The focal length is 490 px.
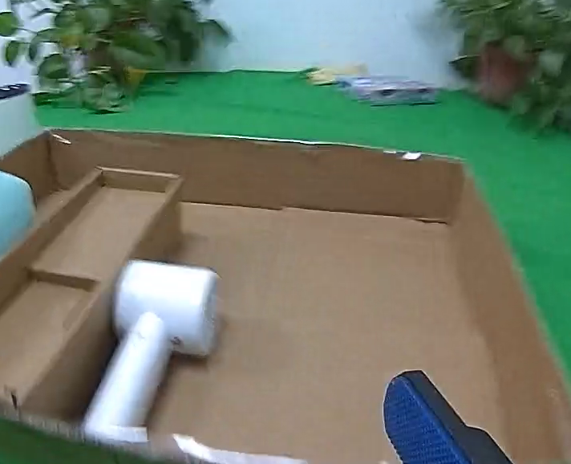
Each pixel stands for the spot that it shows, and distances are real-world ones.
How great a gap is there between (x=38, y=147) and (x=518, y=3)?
977 mm

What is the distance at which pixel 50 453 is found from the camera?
0.19 m

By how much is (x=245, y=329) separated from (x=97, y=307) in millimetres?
116

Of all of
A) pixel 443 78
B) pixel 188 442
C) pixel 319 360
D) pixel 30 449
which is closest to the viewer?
pixel 30 449

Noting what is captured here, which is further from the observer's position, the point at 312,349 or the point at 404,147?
the point at 404,147

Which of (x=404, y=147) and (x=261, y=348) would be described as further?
(x=404, y=147)

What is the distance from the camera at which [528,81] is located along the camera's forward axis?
927 millimetres

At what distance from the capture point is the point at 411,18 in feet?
3.87

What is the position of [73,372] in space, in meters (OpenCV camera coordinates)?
(-0.114, 0.078, 0.245)

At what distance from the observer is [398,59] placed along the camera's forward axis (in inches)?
48.53

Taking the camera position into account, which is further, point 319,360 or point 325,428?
point 319,360

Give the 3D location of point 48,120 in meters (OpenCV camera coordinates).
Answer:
(-0.454, -0.221, 0.863)

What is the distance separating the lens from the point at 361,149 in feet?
1.51

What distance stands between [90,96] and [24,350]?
0.81 meters

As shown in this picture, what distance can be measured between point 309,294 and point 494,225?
159 mm

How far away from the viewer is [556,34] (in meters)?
0.86

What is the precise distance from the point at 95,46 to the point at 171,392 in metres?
0.92

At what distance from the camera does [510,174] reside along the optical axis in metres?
0.69

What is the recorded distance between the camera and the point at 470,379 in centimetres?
31.2

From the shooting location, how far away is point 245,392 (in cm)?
29.6

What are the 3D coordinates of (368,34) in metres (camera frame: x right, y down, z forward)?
(0.235, -0.508, 1.213)

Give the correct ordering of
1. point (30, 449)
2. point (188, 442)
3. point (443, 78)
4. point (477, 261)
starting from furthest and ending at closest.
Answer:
point (443, 78)
point (477, 261)
point (188, 442)
point (30, 449)

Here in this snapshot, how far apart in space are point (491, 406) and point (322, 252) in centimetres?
20.9
